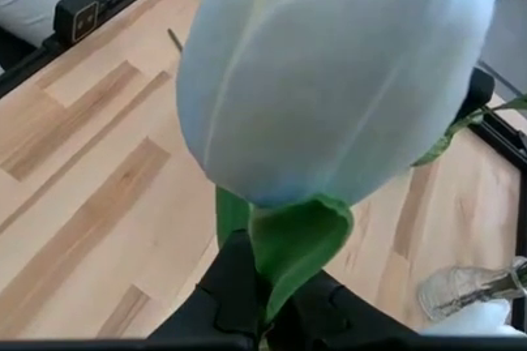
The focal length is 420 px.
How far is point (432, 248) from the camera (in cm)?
63.2
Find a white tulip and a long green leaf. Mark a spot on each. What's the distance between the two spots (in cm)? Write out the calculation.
White tulip: pixel (339, 28), depth ≈ 6.3 cm
Long green leaf: pixel (299, 234), depth ≈ 8.1 cm
Offset across the image ≈ 3.3 cm
Depth offset = 8.1 − 6.3 = 1.8 cm
Straight-line distance = √(offset across the image² + depth offset²) = √(3.3² + 1.8²) = 3.8 cm
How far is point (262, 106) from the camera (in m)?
0.07
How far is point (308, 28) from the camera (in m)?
0.07
